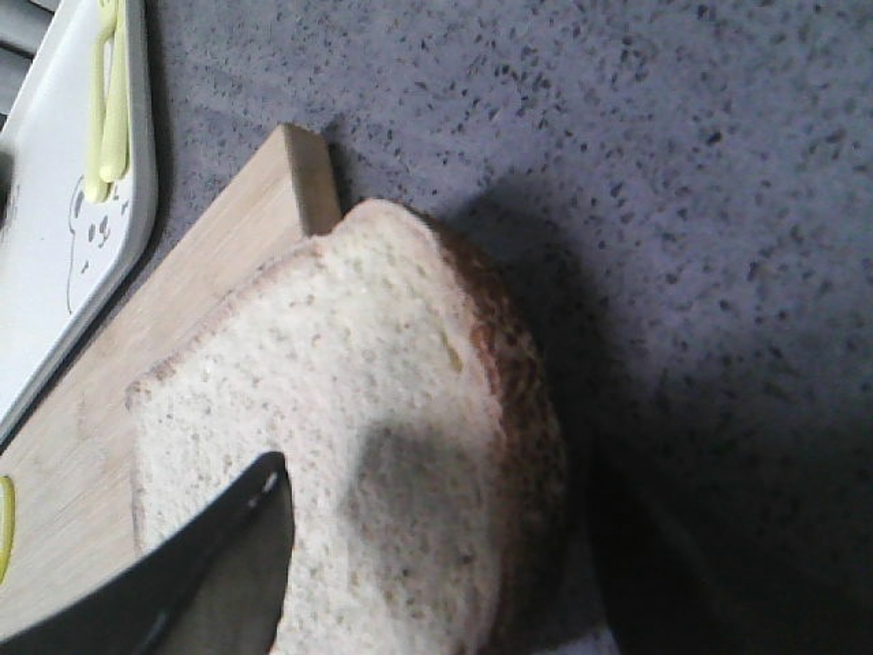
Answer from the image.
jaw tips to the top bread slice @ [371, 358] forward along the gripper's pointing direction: 2.6 cm
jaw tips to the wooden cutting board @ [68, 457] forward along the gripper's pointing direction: 16.1 cm
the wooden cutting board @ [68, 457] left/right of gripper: left
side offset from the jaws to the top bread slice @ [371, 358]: 1.5 cm to the left
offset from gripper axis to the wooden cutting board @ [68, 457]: 16.6 cm to the left and 9.6 cm down
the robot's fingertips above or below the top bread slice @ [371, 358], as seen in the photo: below
